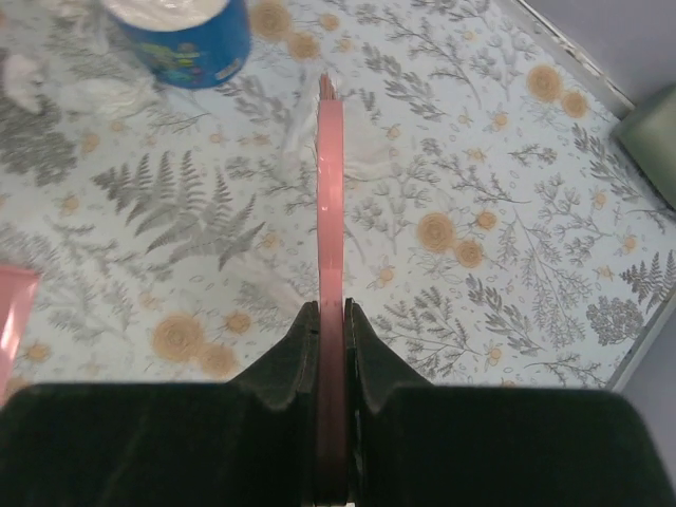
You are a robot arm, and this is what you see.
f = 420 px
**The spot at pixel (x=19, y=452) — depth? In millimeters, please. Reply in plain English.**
Along the camera's viewing axis, the spot at pixel (x=19, y=452) is 30 mm out.

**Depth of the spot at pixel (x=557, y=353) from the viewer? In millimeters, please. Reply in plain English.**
The camera sees the spot at pixel (x=557, y=353) at a depth of 427 mm.

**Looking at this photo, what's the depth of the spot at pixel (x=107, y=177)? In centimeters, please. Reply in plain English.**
From the viewpoint of this photo, the spot at pixel (x=107, y=177) is 37.2 cm away.

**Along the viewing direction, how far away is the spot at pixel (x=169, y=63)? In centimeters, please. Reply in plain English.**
The camera sees the spot at pixel (x=169, y=63) at a depth of 33.4 cm.

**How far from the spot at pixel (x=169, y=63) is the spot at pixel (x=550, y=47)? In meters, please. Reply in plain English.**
Straight-line distance, the spot at pixel (x=550, y=47) to the spot at pixel (x=169, y=63): 0.388 m.

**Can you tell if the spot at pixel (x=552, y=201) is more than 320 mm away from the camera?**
Yes

